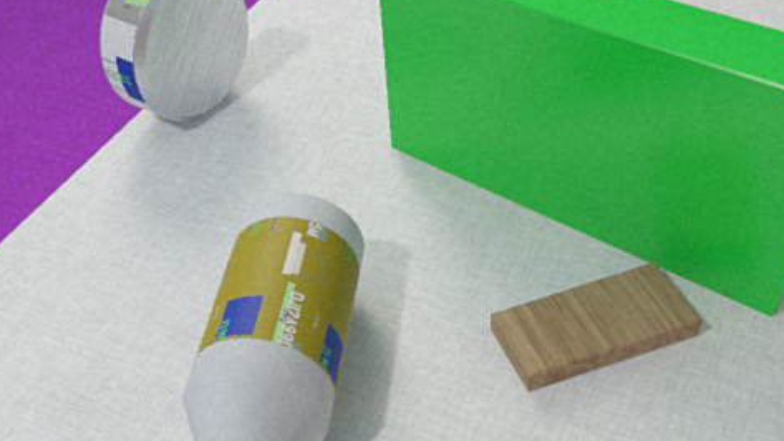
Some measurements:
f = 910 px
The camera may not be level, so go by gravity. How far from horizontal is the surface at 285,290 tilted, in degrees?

17 degrees

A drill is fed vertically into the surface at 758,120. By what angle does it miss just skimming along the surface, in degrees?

0 degrees

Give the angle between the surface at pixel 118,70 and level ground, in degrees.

85 degrees

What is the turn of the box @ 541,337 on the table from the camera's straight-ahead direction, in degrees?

73 degrees

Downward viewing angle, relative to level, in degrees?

42 degrees

